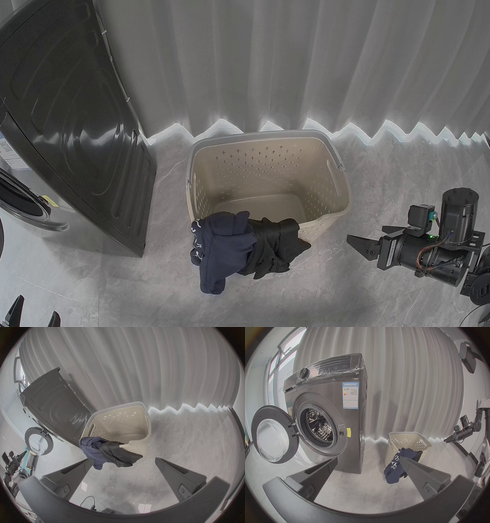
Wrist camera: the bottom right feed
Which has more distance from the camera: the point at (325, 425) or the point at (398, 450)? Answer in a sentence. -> When the point at (398, 450) and the point at (325, 425) are compared by camera distance, the farther is the point at (325, 425).
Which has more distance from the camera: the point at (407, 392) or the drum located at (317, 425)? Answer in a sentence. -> When the drum located at (317, 425) and the point at (407, 392) are compared by camera distance, the farther is the point at (407, 392).
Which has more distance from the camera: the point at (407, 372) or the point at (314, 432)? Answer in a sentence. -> When the point at (314, 432) and the point at (407, 372) are compared by camera distance, the farther is the point at (407, 372).
